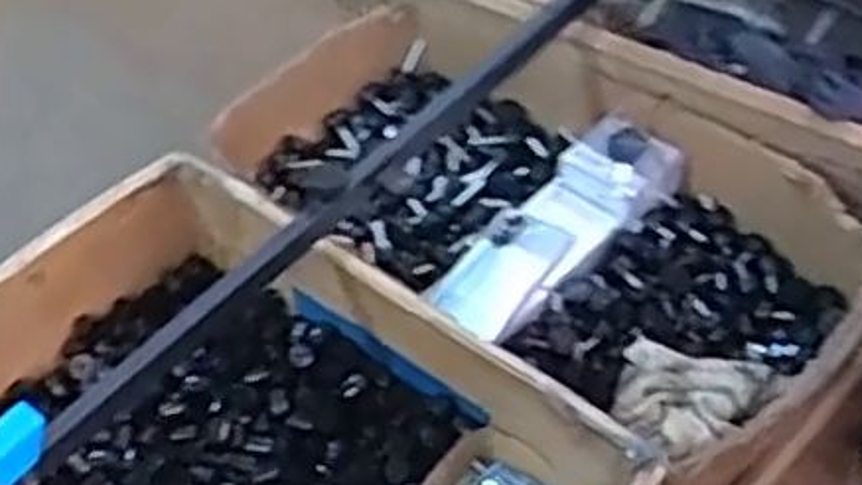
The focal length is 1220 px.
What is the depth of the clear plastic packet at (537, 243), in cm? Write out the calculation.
Opposite edges: (451, 320), (657, 138)
Real size ≈ 25.1 cm
Size in the image = sqrt((657 - 451)^2 + (320 - 138)^2) = 275 px
Distance = focal length * real size / size in the image = 1220 * 25.1 / 275 = 111.4 cm
